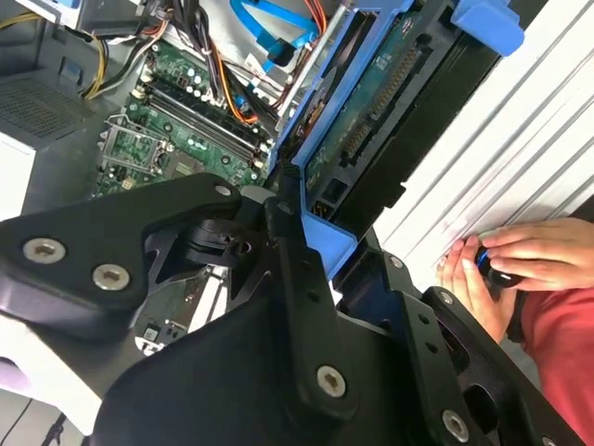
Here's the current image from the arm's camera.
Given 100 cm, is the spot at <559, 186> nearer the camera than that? yes
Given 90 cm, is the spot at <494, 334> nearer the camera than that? yes
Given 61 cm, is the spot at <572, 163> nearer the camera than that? yes
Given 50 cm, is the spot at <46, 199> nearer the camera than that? yes
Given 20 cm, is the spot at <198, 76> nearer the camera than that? no
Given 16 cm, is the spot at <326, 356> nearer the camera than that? yes
